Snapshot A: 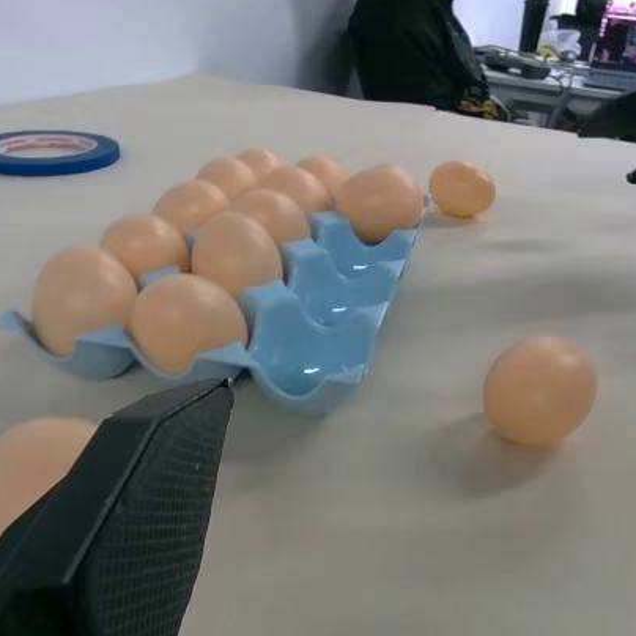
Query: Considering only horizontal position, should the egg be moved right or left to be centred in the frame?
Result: right
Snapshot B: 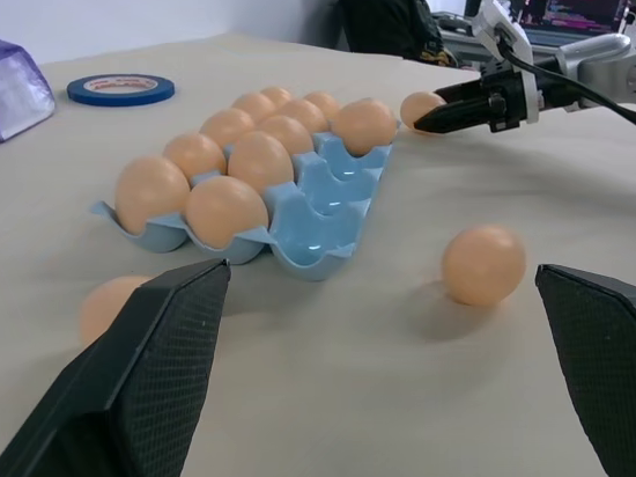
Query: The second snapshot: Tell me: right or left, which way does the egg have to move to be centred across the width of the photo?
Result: right
